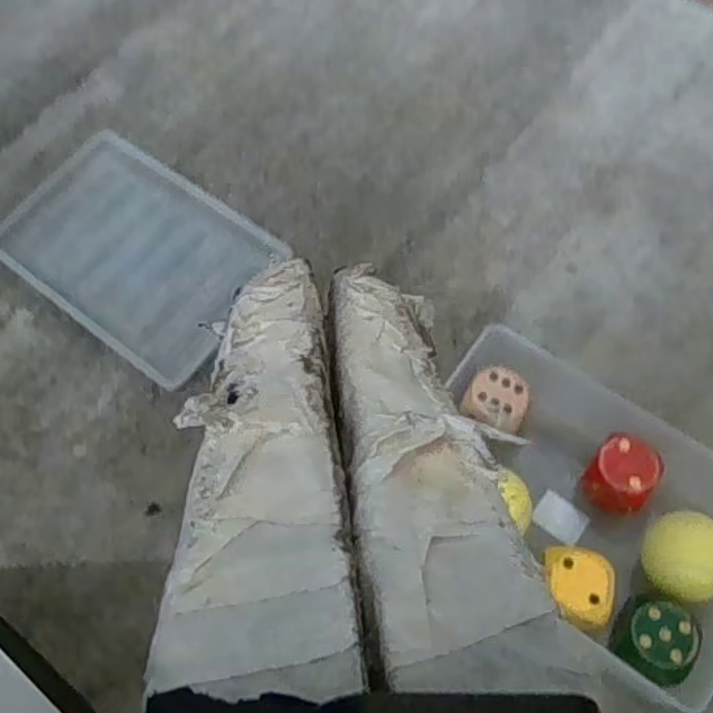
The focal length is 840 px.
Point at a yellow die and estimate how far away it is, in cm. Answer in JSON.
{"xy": [581, 587], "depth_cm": 61.0}
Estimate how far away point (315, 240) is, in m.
0.83
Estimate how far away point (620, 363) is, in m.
0.74
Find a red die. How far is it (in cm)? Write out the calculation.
Location: (623, 472)
Edge pixels: (600, 510), (644, 442)
Apparent size = sqrt((644 - 600)^2 + (510 - 442)^2) = 81 px
Real size: about 6.4 cm
Depth = focal length * real size / apparent size = 840 * 6.4 / 81 = 66.4 cm
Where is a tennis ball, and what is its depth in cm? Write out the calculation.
Location: (687, 557)
Edge pixels: (668, 595), (710, 518)
Apparent size = sqrt((710 - 668)^2 + (595 - 518)^2) = 88 px
Real size: about 6.5 cm
Depth = focal length * real size / apparent size = 840 * 6.5 / 88 = 62.0 cm
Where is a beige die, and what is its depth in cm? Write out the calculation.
Location: (496, 396)
Edge pixels: (468, 381), (527, 411)
Apparent size = sqrt((527 - 468)^2 + (411 - 381)^2) = 66 px
Real size: about 5.2 cm
Depth = focal length * real size / apparent size = 840 * 5.2 / 66 = 66.2 cm
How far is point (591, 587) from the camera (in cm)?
61.0
